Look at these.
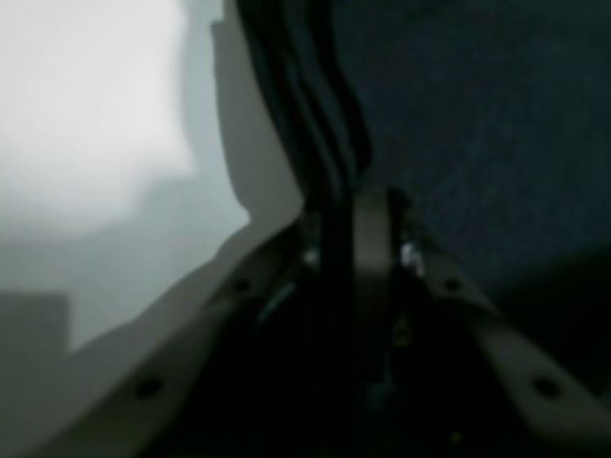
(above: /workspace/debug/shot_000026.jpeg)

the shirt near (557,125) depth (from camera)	132mm
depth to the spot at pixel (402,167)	124mm
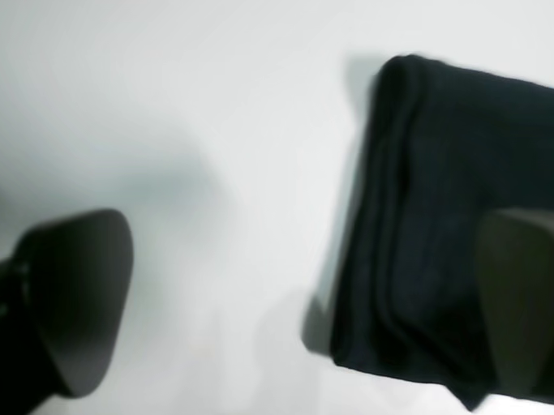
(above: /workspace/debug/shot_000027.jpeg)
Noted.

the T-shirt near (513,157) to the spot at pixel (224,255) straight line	137mm
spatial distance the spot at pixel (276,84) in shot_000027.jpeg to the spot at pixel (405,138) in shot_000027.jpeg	69mm
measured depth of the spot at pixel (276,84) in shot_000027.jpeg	223mm
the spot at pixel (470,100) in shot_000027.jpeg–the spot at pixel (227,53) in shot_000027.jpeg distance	118mm
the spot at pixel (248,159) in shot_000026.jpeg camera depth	125mm
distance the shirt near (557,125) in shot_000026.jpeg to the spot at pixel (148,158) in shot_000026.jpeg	120mm
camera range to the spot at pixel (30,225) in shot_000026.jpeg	121mm
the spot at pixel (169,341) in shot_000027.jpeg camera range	202mm
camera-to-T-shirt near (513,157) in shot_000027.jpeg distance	186mm
